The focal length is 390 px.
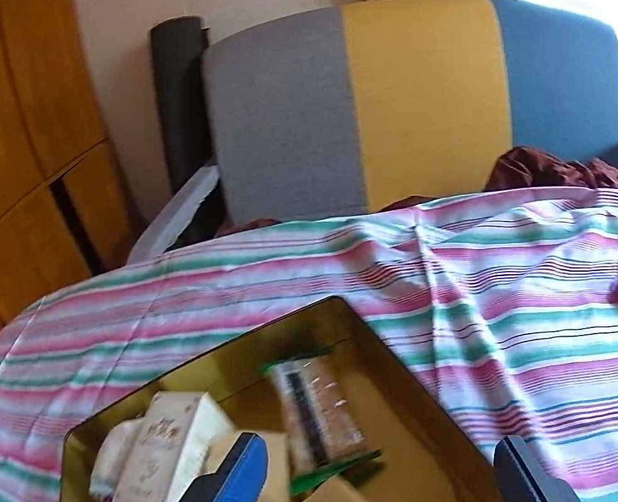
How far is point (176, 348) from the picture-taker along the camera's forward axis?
0.381 meters

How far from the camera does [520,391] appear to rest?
9.07 inches

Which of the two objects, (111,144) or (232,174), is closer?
(232,174)

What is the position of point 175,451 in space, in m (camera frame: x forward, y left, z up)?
(0.213, 0.092, -0.122)

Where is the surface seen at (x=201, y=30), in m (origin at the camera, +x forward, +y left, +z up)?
(0.994, 0.346, 0.673)

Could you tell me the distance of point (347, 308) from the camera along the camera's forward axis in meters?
0.289

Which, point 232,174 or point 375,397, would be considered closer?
point 375,397

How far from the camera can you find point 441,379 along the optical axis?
10.23 inches

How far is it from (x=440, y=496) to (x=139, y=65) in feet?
4.613

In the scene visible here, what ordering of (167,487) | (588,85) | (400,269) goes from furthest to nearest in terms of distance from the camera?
1. (588,85)
2. (400,269)
3. (167,487)

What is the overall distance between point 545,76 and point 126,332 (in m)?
1.018

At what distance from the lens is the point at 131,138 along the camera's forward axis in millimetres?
1259

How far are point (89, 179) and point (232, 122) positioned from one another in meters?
0.541

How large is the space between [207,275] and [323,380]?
10.46 inches

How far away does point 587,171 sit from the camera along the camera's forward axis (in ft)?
1.830

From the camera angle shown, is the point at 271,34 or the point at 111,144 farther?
the point at 111,144

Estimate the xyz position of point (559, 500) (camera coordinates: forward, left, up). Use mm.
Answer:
(59, -55, -54)

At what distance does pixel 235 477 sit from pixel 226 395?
9.08 inches

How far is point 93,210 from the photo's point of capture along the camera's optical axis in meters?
1.103

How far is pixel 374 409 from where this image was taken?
0.258m

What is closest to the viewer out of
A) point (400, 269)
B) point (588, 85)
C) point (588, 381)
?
point (588, 381)

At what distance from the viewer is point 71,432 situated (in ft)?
0.833

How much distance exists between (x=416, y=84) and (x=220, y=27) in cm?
63.4
